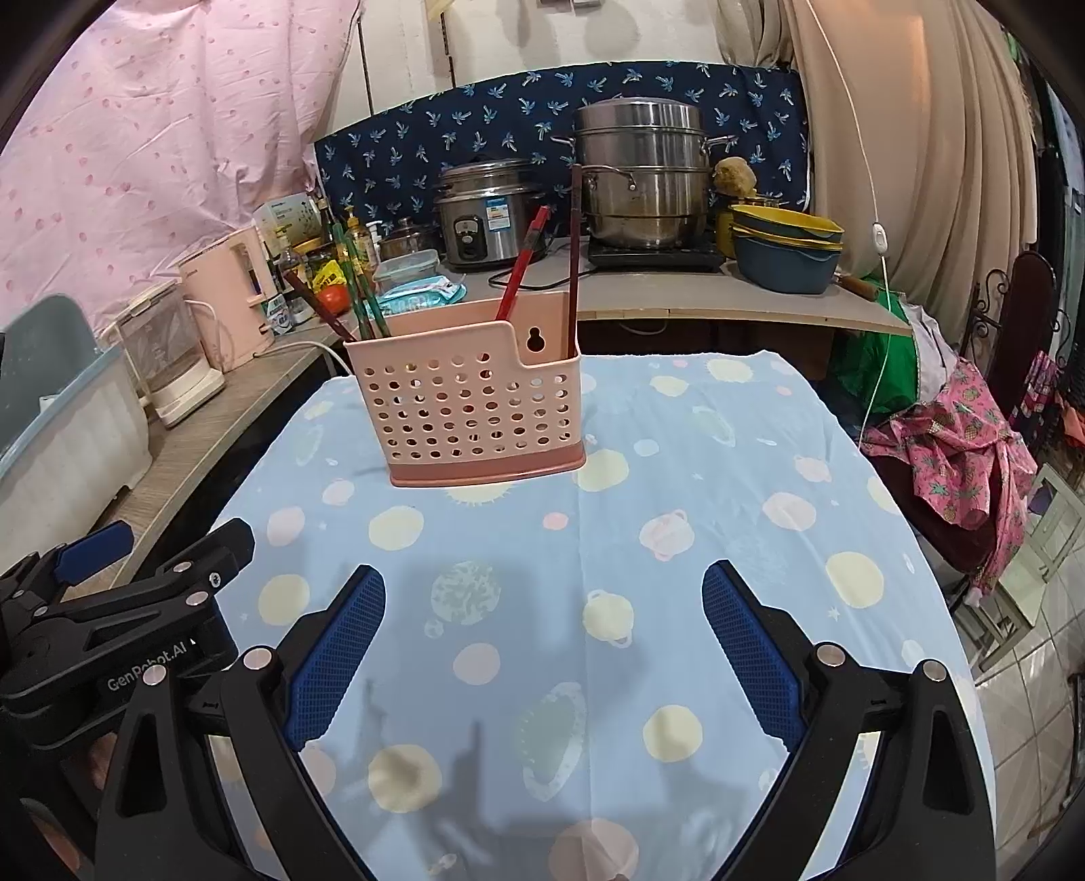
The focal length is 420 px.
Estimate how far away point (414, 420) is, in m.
0.338
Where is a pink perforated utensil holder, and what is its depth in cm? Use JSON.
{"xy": [468, 396], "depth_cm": 32.5}
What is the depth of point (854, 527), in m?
0.277
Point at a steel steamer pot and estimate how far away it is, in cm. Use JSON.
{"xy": [642, 151], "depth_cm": 62.2}
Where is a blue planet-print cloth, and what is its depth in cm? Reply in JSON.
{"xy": [544, 707], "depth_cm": 21.3}
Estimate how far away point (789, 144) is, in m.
0.712
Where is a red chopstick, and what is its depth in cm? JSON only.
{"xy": [544, 212], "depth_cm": 29.7}
